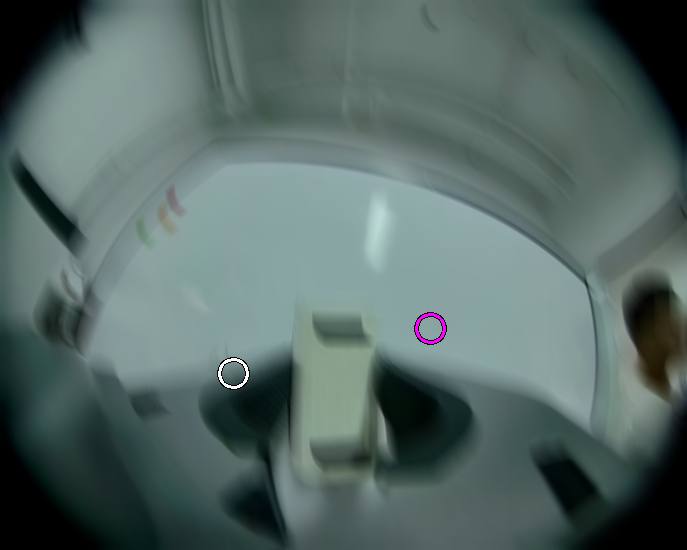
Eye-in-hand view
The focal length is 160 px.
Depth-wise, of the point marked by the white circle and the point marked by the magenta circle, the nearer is the point marked by the white circle.
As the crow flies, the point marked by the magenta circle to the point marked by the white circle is 17 cm.
